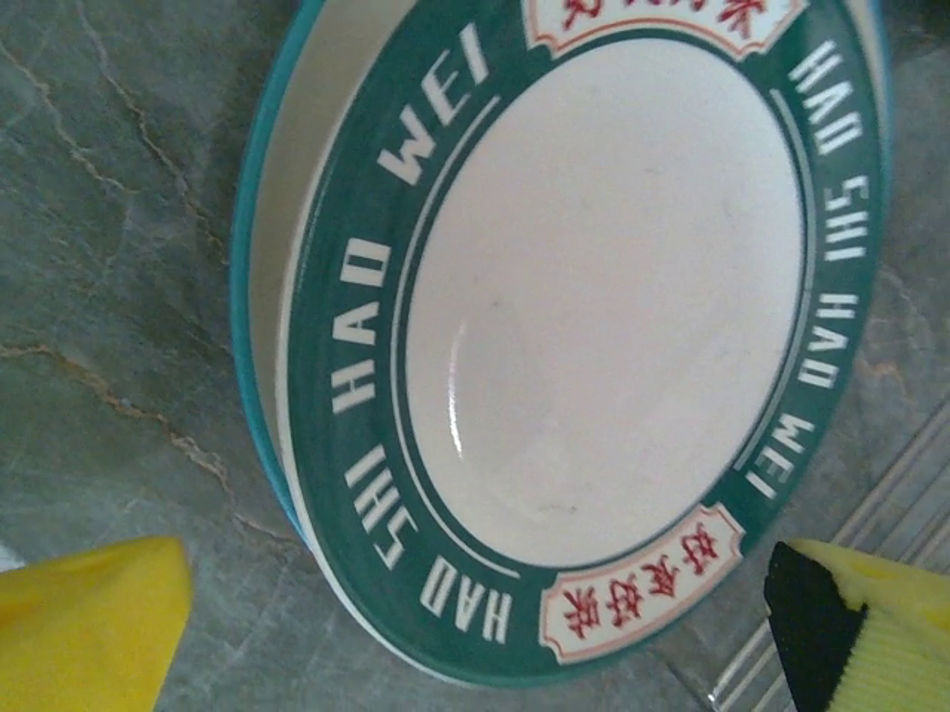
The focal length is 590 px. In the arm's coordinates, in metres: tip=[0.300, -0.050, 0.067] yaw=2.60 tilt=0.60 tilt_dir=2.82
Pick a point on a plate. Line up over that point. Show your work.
Plate: pixel (561, 255)
Going straight down, the gripper lands at: (393, 490)
Error right in the image: about 0.051 m
Error up in the image: about 0.041 m
Image right, in the arm's axes = (cos(yaw), sin(yaw)) = (cos(2.60), sin(2.60)) = (-0.857, 0.516)
Image up, in the arm's axes = (-sin(yaw), cos(yaw)) = (-0.516, -0.857)
Move = error right * image right + error up * image up = 0.051 * (-0.857, 0.516) + 0.041 * (-0.516, -0.857) = (-0.065, -0.009) m
Goal = tip + move = (0.300, -0.050) + (-0.065, -0.009) = (0.235, -0.059) m
Distance to move = sqrt((-0.065)^2 + (-0.009)^2) = 0.066 m
Lined up before moving (within 0.02 m)? 0.066 >= 0.02, so no
